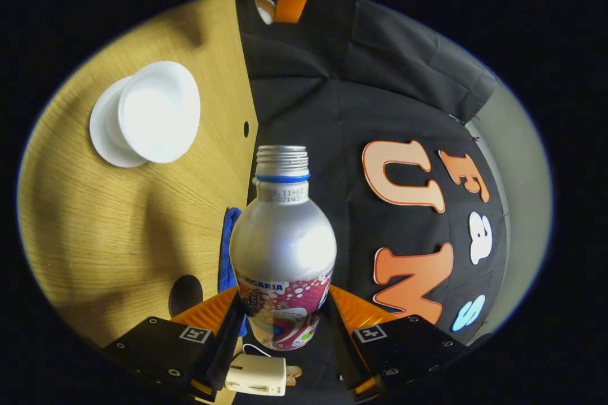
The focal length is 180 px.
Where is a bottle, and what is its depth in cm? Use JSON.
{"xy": [283, 245], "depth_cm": 8.1}
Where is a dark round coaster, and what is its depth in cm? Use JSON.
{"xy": [186, 294], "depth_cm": 20.0}
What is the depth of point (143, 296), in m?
0.124
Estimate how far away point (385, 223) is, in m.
0.432
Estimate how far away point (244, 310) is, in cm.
11.4
